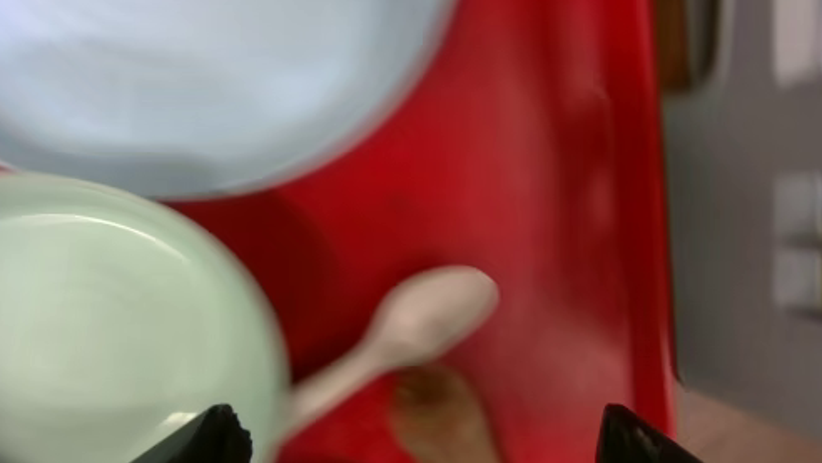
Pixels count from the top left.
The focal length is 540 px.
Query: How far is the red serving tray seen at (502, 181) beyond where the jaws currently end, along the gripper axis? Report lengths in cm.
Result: 14.4 centimeters
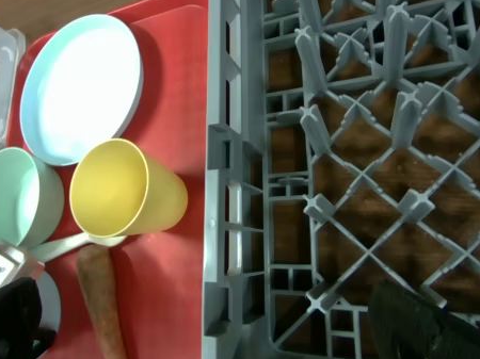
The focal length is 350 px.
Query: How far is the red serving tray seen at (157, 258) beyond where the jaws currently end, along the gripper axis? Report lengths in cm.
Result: 18.8 centimeters
